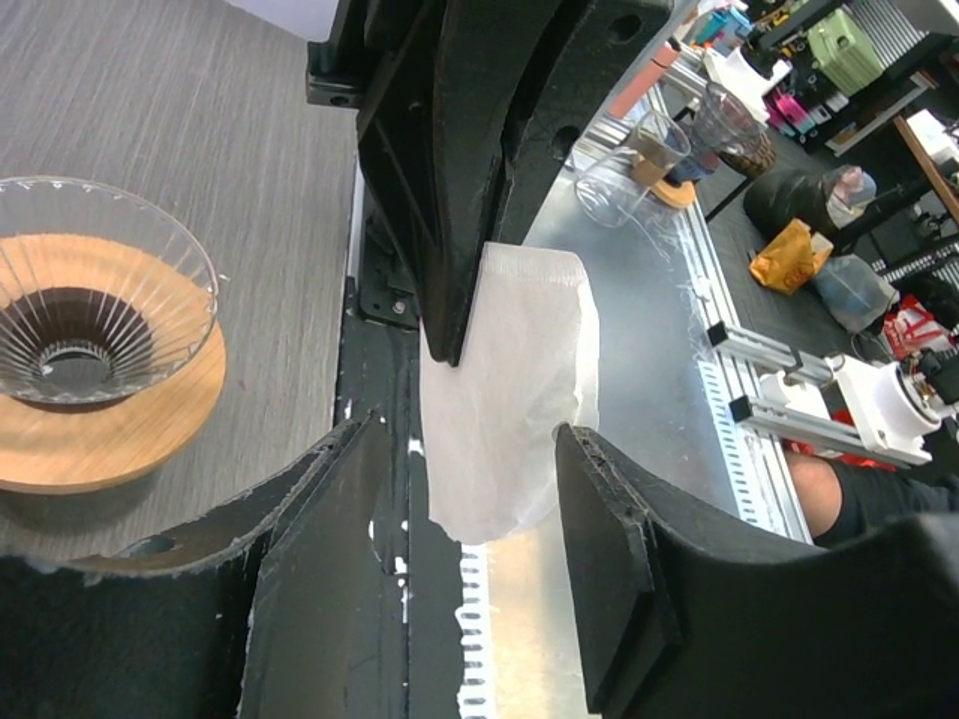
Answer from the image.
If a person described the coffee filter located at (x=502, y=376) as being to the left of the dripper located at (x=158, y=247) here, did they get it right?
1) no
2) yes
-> 1) no
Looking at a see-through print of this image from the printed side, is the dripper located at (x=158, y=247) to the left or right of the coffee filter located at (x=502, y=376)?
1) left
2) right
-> 1) left
